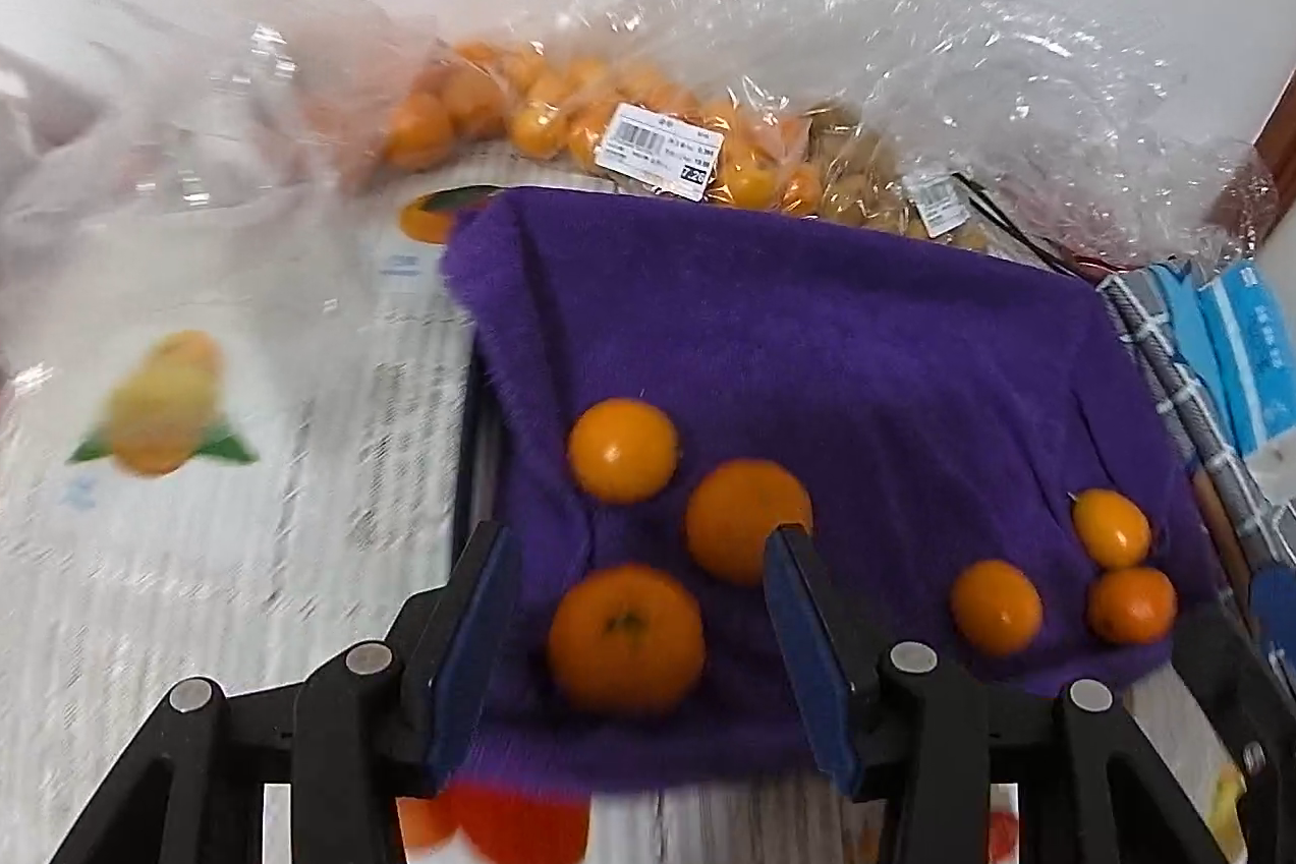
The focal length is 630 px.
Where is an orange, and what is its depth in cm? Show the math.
Pixel: (749, 497)
Opposite edges: (698, 564), (789, 471)
Apparent size = sqrt((789 - 698)**2 + (564 - 471)**2) = 130 px
Actual size ~ 4.1 cm
Distance = focal length * actual size / apparent size = 630 * 4.1 / 130 = 19.9 cm
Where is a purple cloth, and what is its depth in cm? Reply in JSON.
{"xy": [942, 395], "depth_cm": 26.2}
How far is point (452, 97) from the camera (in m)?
0.298
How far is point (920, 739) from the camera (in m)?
0.061
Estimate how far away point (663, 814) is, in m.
0.156
